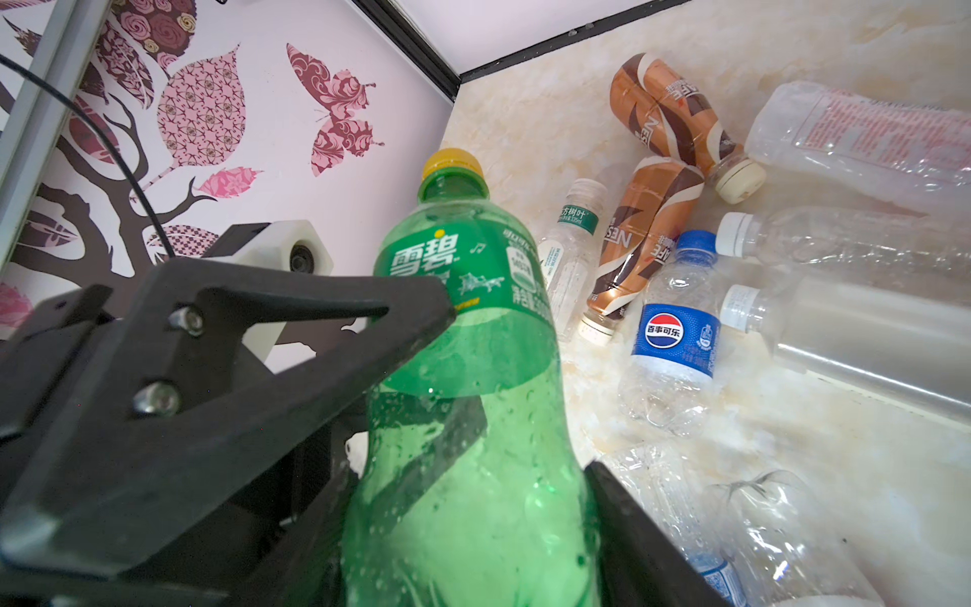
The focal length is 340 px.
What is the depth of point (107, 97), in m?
0.390
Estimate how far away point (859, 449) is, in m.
0.220
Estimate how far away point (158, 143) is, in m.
0.426
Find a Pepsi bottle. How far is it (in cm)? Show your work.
Position in the image: (665, 380)
Endpoints: (656, 426), (705, 231)
Apparent size = sqrt((705 - 656)**2 + (426 - 231)**2) = 201 px
True size ~ 15.8 cm
Depth = focal length * true size / apparent size = 340 * 15.8 / 201 = 26.7 cm
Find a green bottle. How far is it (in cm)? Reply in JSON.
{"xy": [514, 509], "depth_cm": 7.1}
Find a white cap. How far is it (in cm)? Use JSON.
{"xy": [730, 239], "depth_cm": 26.3}
